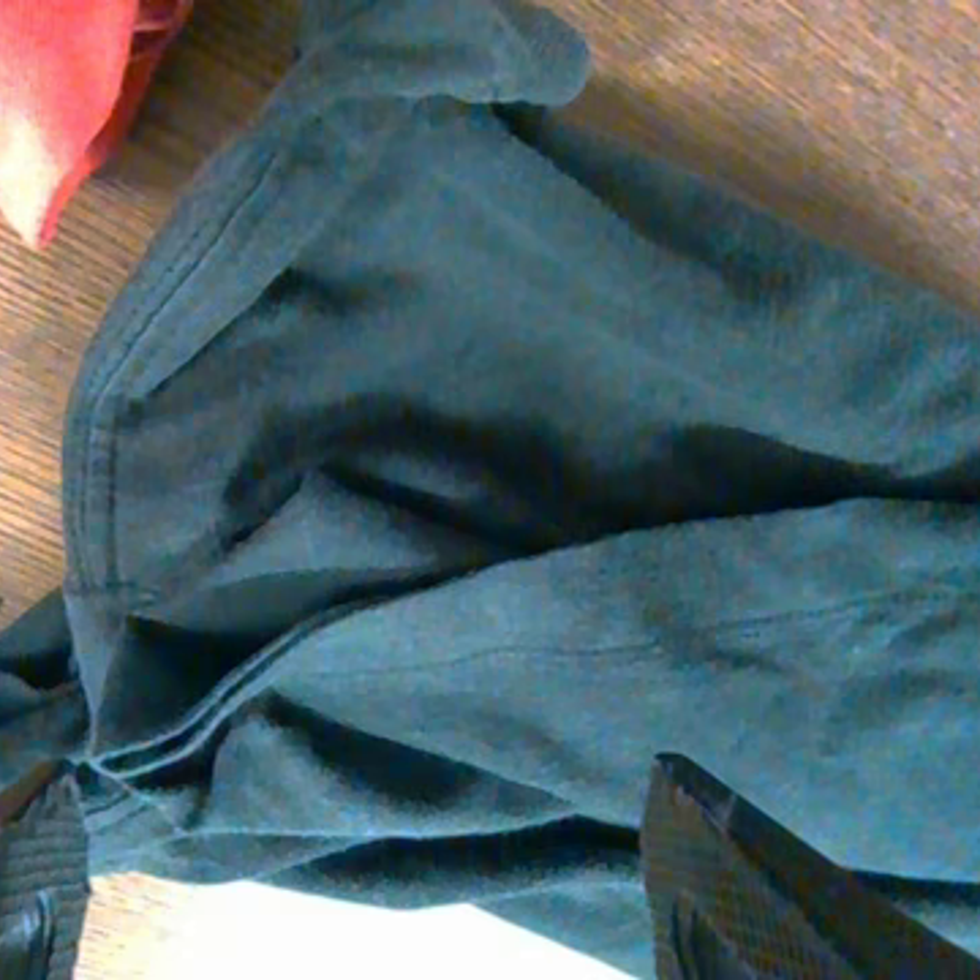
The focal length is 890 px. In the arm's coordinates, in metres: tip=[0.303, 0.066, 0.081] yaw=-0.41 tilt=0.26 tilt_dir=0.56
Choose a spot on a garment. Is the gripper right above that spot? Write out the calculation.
Garment: pixel (570, 488)
Going straight down, the gripper lands at: (308, 578)
Error right in the image: about 0.054 m
Error up in the image: about 0.014 m
Image right, in the arm's axes = (cos(yaw), sin(yaw)) = (cos(-0.41), sin(-0.41)) = (0.917, -0.399)
Image up, in the arm's axes = (-sin(yaw), cos(yaw)) = (0.399, 0.917)
Move = error right * image right + error up * image up = 0.054 * (0.917, -0.399) + 0.014 * (0.399, 0.917) = (0.055, -0.009) m
Goal = tip + move = (0.303, 0.066) + (0.055, -0.009) = (0.358, 0.057) m
Distance to move = sqrt(0.055^2 + (-0.009)^2) = 0.056 m
Lined up (within 0.02 m)? 0.056 >= 0.02, so no
